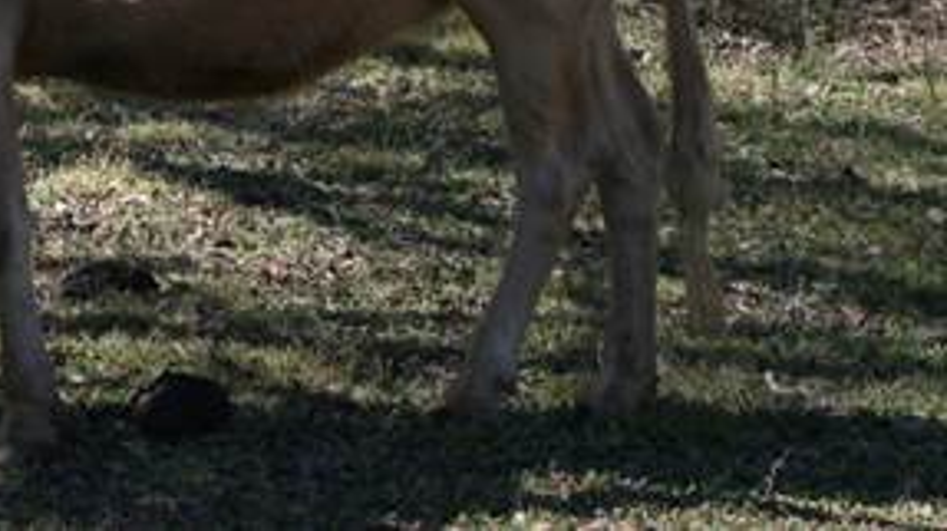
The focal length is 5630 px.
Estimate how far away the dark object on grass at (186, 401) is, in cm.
1247.6
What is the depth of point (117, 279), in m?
14.473
